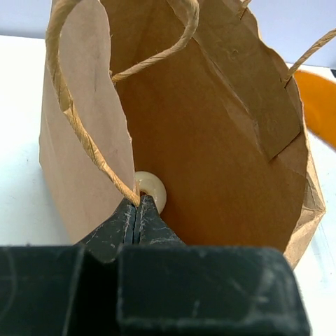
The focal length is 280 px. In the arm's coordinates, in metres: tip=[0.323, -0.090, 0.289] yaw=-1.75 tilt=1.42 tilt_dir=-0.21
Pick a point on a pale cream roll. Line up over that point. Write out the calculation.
Pale cream roll: at (154, 190)
Going straight down, the gripper lands at: (99, 279)
Error right in the picture: about 0.055 m
Error up in the picture: about 0.102 m
Picture right, in the arm's axes = (cos(yaw), sin(yaw)) = (cos(-1.75), sin(-1.75)) = (-0.178, -0.984)
Picture up, in the arm's axes = (-sin(yaw), cos(yaw)) = (0.984, -0.178)
Move = error right * picture right + error up * picture up = 0.055 * (-0.178, -0.984) + 0.102 * (0.984, -0.178) = (0.091, -0.072) m
New position = tip + move = (0.323, -0.090) + (0.091, -0.072) = (0.414, -0.162) m
Distance to move = sqrt(0.091^2 + (-0.072)^2) = 0.116 m
Already lined up (within 0.02 m)? 0.116 >= 0.02, so no
